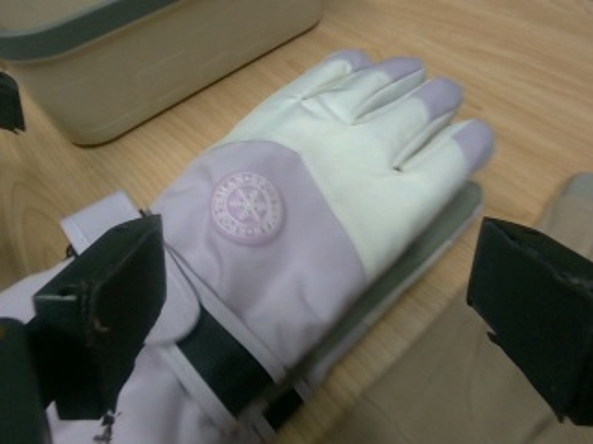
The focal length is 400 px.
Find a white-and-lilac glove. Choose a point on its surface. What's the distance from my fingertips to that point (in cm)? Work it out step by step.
Where the fingertips would meet: at (309, 245), depth ≈ 11.2 cm
White-and-lilac glove: at (301, 204), depth ≈ 15.6 cm
Forward = object depth − fingertip depth = 15.6 − 11.2 = 4.4 cm
Right of the fingertips ≈ 0.0 cm
Down from the fingertips ≈ -1.3 cm
Total distance = √(forward² + right² + down²) = √(4.4² + 0.0² + (-1.3)²) = 4.6 cm
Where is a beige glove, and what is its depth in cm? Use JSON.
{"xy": [453, 394], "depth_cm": 17.0}
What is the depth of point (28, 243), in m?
0.241
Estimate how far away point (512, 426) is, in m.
0.163
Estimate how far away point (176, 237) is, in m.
0.151
